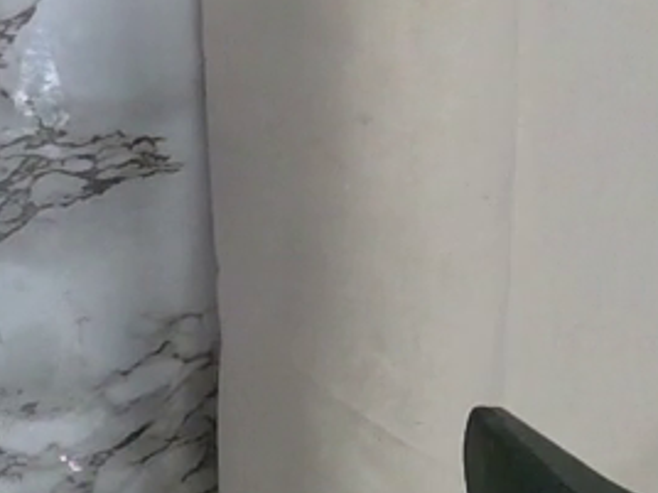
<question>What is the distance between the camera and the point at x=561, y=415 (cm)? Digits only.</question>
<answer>29.9</answer>
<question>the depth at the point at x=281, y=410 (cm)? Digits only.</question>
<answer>23.6</answer>
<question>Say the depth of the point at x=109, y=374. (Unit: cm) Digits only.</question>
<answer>25.9</answer>
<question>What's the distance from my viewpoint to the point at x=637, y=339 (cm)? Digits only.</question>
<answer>31.9</answer>
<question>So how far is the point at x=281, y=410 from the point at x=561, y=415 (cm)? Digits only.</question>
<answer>10.5</answer>
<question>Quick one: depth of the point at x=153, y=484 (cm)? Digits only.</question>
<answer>27.1</answer>
